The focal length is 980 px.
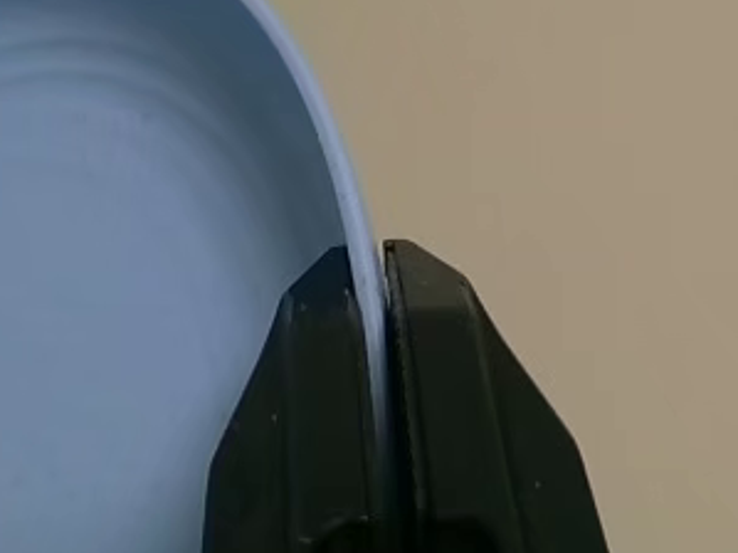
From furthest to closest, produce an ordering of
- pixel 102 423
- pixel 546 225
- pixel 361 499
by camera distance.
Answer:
pixel 546 225 → pixel 102 423 → pixel 361 499

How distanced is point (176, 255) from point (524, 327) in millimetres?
94

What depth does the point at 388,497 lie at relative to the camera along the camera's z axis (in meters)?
0.089

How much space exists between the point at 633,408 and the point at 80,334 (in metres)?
0.115

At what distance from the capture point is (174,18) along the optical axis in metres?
0.162

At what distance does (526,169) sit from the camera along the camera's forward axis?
0.244 meters

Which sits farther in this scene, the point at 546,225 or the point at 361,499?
the point at 546,225

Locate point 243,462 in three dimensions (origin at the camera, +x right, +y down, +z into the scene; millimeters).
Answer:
(-12, 17, 91)

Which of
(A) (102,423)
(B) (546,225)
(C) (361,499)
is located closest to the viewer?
(C) (361,499)

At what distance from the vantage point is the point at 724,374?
207mm

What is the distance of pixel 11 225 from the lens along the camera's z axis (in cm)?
16.5

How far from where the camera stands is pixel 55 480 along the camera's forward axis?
145 millimetres

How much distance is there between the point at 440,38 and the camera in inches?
10.80

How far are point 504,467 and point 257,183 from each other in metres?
0.075

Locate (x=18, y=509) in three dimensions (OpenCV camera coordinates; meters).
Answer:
(-0.053, 0.035, 0.145)

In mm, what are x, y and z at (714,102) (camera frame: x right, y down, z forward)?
(87, -44, 247)

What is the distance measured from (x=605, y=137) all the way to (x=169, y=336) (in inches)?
5.50

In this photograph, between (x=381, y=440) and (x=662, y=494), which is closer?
(x=381, y=440)

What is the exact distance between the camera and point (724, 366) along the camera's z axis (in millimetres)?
208

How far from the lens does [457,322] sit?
10.7cm

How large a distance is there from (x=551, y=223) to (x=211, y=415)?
0.385 feet

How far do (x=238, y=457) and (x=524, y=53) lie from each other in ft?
0.655

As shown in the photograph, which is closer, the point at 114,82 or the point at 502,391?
the point at 502,391
